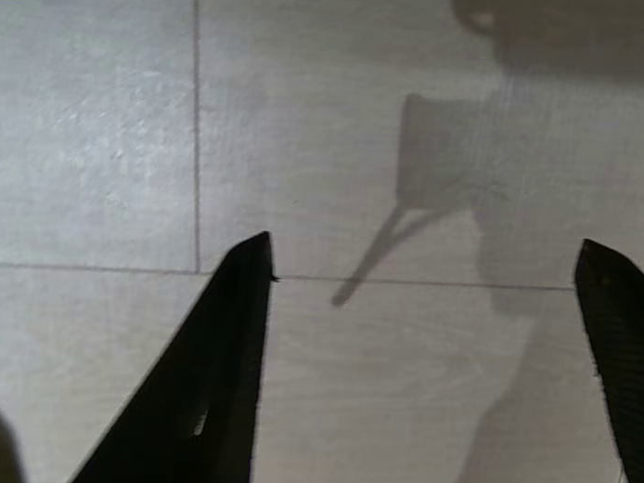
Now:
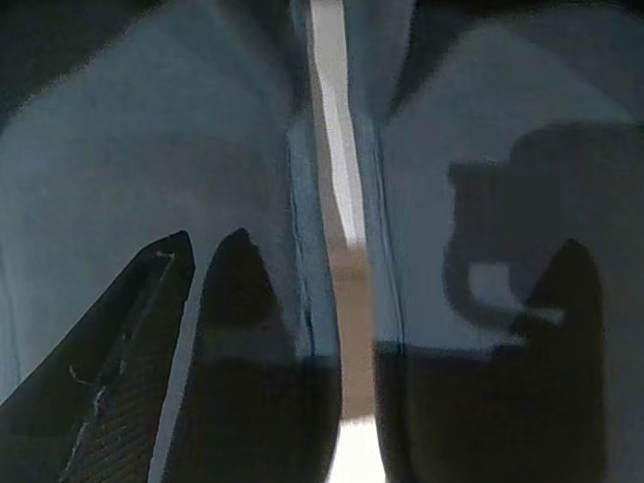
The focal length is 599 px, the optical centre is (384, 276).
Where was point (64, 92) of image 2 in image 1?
out of view
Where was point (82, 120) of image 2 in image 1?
out of view
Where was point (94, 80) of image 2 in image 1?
out of view
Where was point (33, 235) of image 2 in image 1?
out of view
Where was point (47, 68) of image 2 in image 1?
out of view
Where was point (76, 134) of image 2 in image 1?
out of view
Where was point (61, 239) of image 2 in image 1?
out of view
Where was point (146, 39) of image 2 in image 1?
out of view
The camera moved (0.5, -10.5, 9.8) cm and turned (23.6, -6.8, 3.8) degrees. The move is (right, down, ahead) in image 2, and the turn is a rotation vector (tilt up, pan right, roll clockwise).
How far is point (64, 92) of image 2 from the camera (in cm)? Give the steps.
Match in image 1: out of view, so can't triangulate
Depth ≈ 13.2 cm
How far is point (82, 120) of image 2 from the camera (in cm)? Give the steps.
Match in image 1: out of view, so can't triangulate
Depth ≈ 13.1 cm
